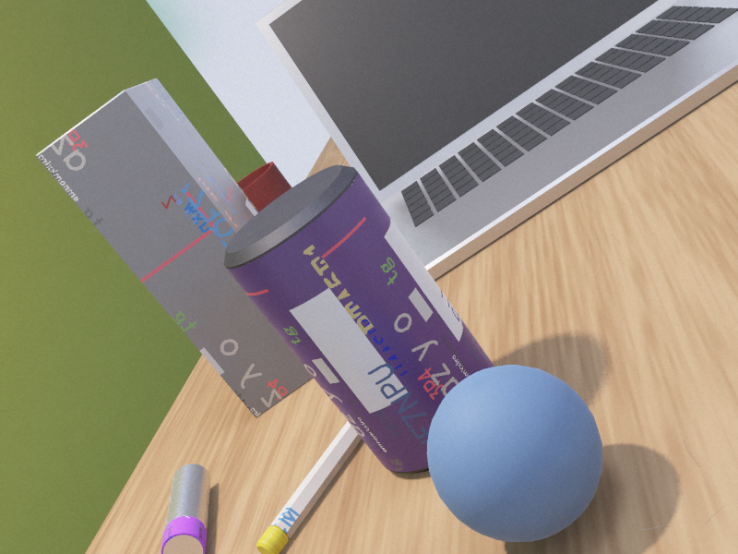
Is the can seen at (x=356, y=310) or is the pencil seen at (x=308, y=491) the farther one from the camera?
The pencil is the farther one.
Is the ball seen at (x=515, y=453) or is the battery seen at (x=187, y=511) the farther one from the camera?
The battery is the farther one.
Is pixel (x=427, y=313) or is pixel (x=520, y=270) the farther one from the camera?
Pixel (x=520, y=270) is the farther one.
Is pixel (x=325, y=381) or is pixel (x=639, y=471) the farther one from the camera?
Pixel (x=325, y=381) is the farther one.
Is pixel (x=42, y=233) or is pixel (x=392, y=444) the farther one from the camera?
Pixel (x=42, y=233) is the farther one.
